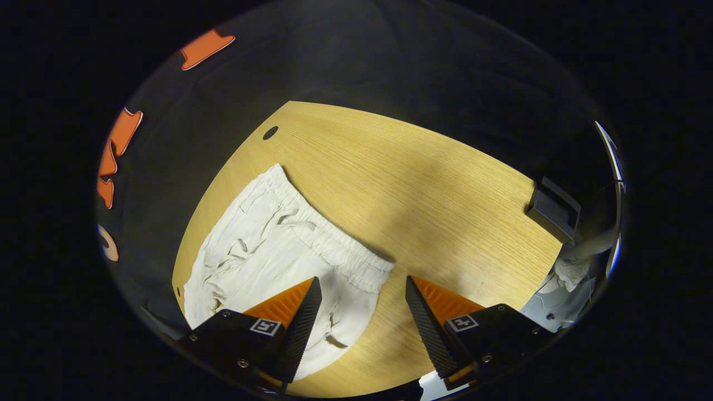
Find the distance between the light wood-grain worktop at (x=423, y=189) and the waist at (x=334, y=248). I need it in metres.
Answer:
0.133 metres
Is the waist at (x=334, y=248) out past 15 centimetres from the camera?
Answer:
yes
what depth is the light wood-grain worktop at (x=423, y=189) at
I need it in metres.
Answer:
0.208 metres
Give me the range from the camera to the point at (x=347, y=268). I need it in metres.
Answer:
0.177 metres
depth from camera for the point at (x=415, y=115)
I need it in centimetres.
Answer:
64.0 centimetres
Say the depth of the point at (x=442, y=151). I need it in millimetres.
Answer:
224 millimetres
